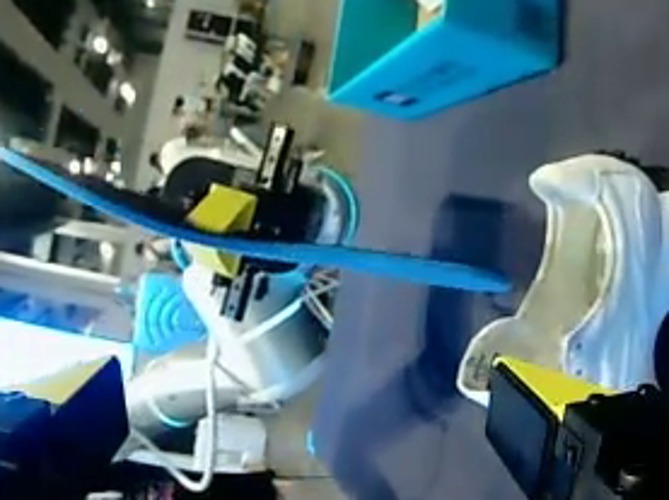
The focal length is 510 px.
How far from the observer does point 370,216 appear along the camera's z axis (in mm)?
908

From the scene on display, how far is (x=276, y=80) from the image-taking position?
5.99 metres

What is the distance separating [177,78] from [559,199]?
23.550ft

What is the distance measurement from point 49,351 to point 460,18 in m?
1.89

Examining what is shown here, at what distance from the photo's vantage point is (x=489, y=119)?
57.5 cm

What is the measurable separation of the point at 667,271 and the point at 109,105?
7.89 m

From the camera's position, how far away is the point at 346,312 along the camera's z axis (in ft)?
3.17

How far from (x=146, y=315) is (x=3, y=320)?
1436 millimetres

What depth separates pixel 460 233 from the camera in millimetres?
615

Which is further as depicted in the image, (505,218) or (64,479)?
(505,218)

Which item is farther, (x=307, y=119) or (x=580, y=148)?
(x=307, y=119)

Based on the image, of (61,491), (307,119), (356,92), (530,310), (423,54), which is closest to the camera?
(61,491)

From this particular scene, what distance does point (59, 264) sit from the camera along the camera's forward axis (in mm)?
6197

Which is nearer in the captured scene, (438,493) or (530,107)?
(530,107)

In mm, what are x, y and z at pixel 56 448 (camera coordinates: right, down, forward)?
(-49, 38, 78)

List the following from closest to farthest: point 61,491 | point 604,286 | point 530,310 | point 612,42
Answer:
1. point 61,491
2. point 604,286
3. point 530,310
4. point 612,42

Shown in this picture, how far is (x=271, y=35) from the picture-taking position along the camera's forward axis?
241.19 inches

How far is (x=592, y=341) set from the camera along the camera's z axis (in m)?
0.27

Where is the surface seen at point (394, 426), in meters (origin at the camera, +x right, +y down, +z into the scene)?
(0.088, 0.256, 0.702)

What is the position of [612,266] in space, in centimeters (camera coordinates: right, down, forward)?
(16.8, 1.5, 27.7)

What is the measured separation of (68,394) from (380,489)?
71.3 cm

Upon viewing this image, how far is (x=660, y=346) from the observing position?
0.32m
